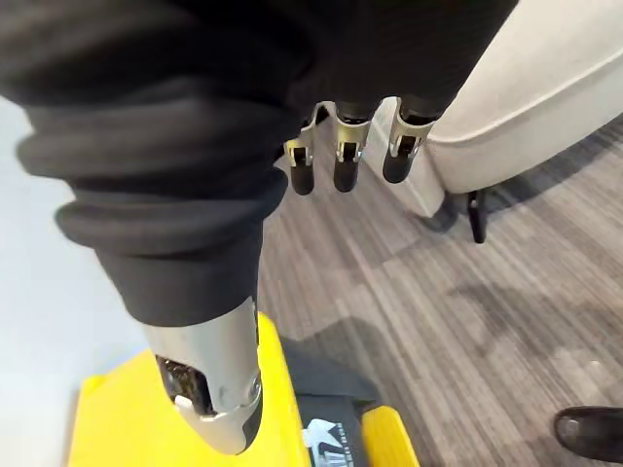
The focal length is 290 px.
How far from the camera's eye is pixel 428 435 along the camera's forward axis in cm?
49.8

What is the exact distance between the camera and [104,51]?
35 millimetres

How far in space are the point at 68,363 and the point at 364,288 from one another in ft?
1.852

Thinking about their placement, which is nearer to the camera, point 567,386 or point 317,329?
point 567,386

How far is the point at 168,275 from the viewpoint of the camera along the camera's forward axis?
49 mm

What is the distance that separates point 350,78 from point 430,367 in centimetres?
58.9

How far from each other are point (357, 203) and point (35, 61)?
31.19 inches

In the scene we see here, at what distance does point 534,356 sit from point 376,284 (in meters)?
0.302

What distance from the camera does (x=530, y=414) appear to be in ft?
1.472

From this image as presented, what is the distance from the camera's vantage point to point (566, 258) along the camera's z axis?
0.510m

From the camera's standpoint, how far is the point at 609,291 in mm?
461

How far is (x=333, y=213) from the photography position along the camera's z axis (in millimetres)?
831

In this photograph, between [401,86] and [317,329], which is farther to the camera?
[317,329]

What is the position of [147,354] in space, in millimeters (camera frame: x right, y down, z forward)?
(-194, 137, 358)

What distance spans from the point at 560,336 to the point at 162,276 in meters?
0.623

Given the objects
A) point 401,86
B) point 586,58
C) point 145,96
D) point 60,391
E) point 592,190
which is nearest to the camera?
point 145,96

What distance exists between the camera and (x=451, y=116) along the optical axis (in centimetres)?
34.1

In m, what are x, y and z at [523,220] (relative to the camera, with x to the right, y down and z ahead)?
(0.423, -0.045, 0.571)

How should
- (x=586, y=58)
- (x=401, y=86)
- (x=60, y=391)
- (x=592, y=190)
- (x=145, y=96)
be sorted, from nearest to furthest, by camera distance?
(x=145, y=96), (x=401, y=86), (x=586, y=58), (x=60, y=391), (x=592, y=190)

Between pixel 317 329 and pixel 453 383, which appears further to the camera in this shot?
pixel 317 329

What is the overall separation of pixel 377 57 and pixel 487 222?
653 mm

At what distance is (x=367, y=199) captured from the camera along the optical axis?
792 millimetres

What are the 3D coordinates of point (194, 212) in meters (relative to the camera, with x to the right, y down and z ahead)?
(-0.018, -0.005, 0.047)
